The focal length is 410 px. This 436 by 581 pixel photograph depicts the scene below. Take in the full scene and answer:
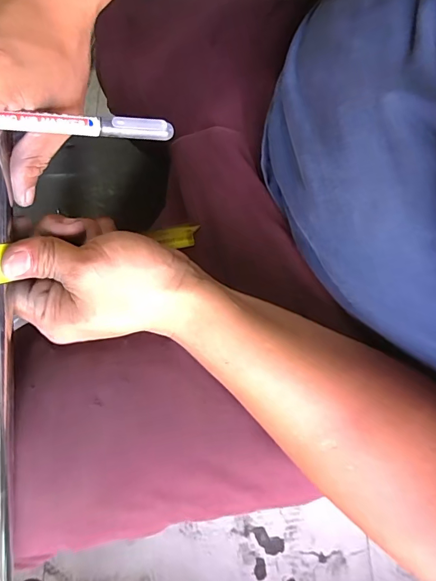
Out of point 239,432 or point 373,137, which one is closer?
point 373,137

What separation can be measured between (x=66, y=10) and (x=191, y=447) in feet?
0.953

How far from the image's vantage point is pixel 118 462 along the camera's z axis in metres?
0.292

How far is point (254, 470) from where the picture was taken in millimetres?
334

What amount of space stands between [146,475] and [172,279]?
0.131 m

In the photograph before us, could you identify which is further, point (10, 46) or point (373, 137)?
point (373, 137)

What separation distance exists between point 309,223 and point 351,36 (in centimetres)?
13.6

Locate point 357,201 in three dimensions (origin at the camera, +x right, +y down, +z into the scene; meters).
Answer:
(0.087, -0.062, 0.281)

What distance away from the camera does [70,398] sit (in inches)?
11.27

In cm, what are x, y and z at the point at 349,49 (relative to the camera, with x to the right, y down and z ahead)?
(9.1, -17.2, 28.2)

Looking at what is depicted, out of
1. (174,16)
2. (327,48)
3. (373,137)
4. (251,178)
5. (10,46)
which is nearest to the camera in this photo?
(10,46)

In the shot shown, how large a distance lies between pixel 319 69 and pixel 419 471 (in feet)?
0.862

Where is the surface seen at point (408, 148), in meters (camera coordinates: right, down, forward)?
(0.110, -0.088, 0.258)

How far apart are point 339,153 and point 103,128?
159 mm

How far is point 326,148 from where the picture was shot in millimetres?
291

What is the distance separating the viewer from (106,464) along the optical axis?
11.40 inches

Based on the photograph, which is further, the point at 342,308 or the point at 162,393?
the point at 342,308

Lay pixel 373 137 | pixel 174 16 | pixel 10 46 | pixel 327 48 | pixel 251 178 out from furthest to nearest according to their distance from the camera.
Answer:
1. pixel 174 16
2. pixel 251 178
3. pixel 327 48
4. pixel 373 137
5. pixel 10 46

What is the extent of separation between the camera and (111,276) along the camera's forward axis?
0.806 feet

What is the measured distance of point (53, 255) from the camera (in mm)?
250

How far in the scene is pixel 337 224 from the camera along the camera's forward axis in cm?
29.4

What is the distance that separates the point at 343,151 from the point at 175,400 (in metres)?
0.203

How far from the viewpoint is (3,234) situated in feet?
0.782
